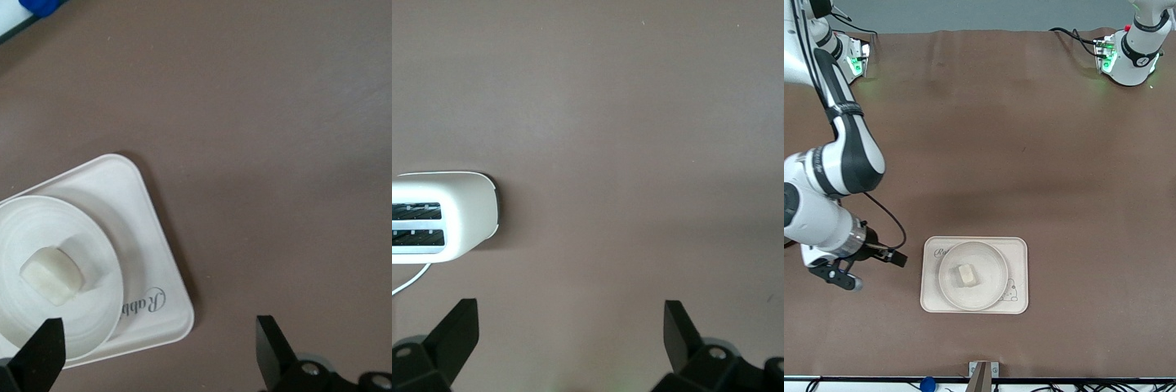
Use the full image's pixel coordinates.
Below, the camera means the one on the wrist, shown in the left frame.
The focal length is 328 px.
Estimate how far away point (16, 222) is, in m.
0.38
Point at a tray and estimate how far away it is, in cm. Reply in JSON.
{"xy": [155, 252], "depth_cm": 36.1}
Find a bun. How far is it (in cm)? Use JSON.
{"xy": [52, 275], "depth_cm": 34.6}
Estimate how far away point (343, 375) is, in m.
0.34
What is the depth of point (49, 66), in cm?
36.0
